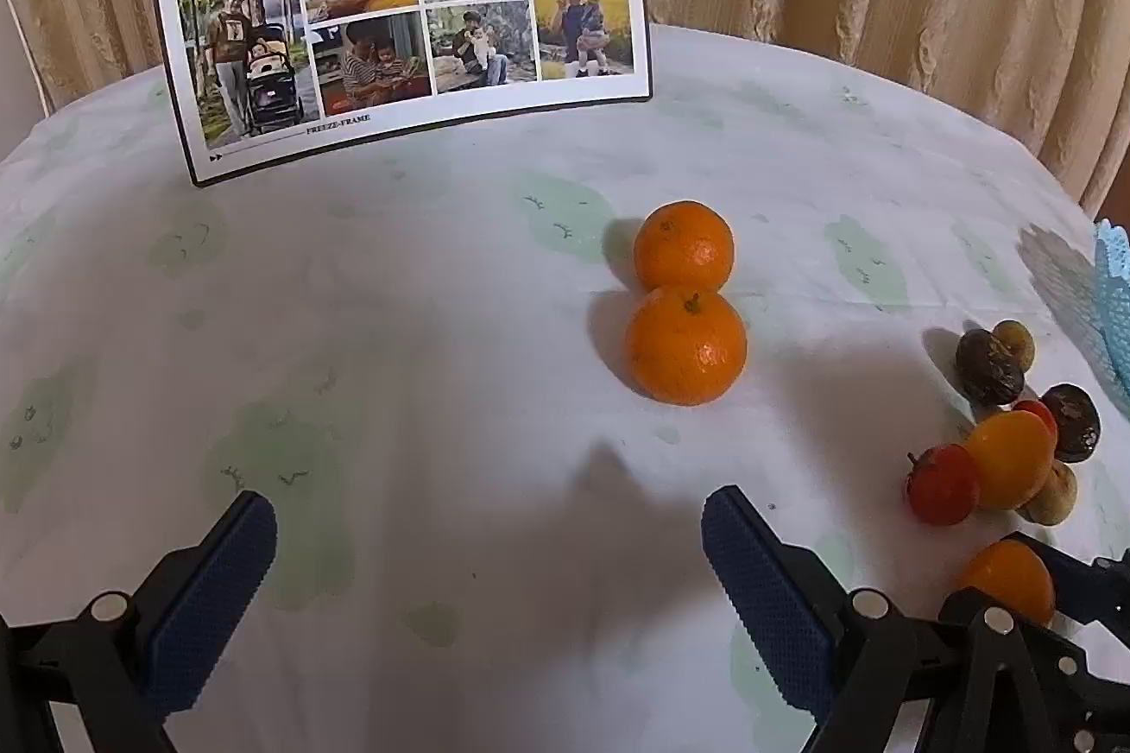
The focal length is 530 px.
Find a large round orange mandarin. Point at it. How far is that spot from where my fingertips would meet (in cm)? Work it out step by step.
Where the fingertips would meet: at (486, 480), depth ≈ 13.1 cm
Large round orange mandarin: at (687, 343), depth ≈ 14.6 cm
Ahead = object depth − fingertip depth = 14.6 − 13.1 = 1.5 cm
Right of the fingertips ≈ 5.8 cm
Down from the fingertips ≈ -3.4 cm
Distance = √(ahead² + right² + down²) = √(1.5² + 5.8² + (-3.4)²) = 6.9 cm
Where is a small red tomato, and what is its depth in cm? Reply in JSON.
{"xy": [931, 503], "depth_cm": 11.9}
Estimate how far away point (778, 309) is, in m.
0.191
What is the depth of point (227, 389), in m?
0.170
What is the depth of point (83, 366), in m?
0.178
